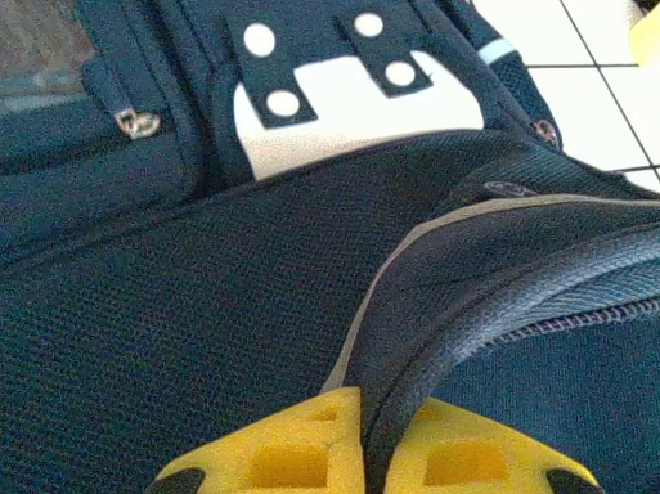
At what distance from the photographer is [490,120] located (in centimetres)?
23.8

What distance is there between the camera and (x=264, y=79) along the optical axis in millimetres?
220

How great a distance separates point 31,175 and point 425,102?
165 millimetres

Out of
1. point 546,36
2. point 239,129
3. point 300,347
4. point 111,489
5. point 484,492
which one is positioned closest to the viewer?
point 484,492

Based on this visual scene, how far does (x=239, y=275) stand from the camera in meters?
0.165

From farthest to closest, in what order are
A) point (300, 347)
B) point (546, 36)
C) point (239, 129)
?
point (546, 36), point (239, 129), point (300, 347)

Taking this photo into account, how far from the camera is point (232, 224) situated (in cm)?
17.3

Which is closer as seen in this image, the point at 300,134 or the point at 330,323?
the point at 330,323

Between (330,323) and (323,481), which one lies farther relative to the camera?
(330,323)

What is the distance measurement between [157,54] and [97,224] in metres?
0.083

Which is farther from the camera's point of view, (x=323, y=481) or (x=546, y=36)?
(x=546, y=36)

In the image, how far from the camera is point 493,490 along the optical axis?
6.1 centimetres

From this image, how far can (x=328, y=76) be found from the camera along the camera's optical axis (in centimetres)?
23.1

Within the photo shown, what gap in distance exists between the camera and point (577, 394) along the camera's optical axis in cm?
16.8

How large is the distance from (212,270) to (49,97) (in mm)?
104

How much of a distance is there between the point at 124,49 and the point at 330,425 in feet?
0.642

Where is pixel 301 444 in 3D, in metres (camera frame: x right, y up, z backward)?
(-0.004, -0.028, -0.072)

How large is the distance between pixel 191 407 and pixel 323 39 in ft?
0.577

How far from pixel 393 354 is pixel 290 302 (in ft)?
0.283

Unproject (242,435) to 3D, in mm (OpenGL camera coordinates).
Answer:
(-12, -27, -74)

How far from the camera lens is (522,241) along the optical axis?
3.45 inches

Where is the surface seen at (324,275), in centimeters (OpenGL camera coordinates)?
(-0.2, -0.9, -17.0)

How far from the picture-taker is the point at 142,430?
5.55 inches
